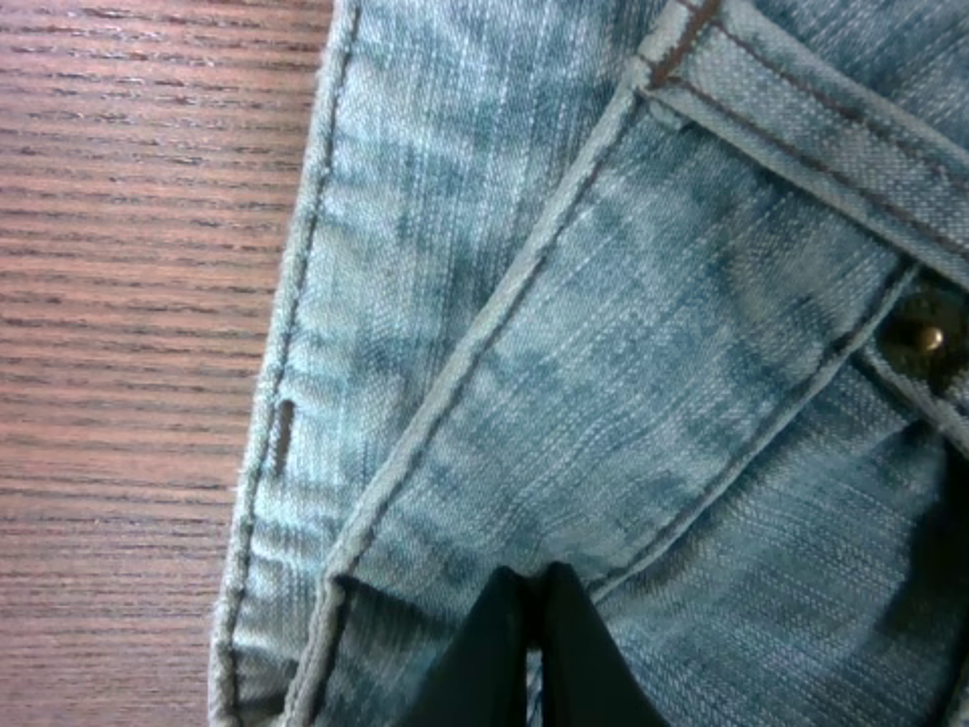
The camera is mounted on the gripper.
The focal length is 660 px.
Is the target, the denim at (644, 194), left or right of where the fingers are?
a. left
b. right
b
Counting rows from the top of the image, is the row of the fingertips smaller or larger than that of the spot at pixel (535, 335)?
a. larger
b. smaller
a
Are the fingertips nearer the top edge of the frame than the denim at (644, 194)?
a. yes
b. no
b
